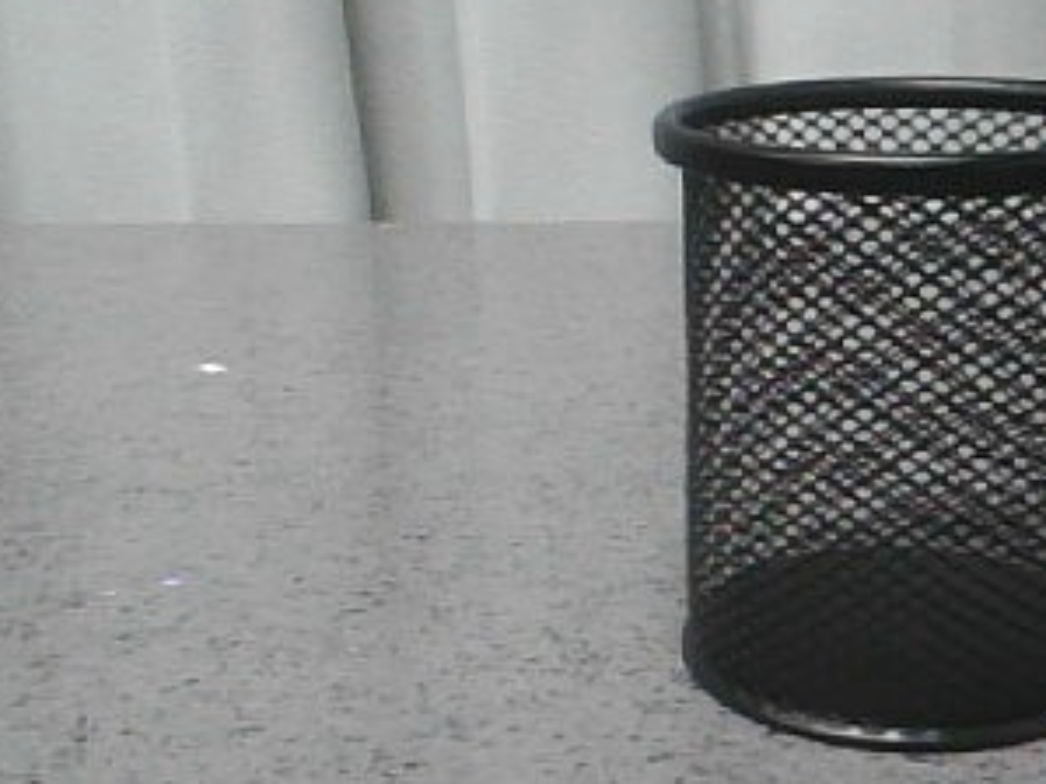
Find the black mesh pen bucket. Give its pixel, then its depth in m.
(918, 407), 0.259 m
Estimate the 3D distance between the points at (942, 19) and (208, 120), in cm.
28.0
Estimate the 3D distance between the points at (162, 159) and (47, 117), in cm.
4.8
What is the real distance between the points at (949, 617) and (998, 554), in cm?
1.2
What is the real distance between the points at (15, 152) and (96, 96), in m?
0.043
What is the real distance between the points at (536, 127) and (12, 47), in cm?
22.1
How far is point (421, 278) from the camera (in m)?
0.728
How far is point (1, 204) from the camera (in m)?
0.711
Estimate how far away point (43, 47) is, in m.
0.690
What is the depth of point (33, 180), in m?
0.706
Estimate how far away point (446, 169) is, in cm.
70.7
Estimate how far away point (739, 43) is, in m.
0.701
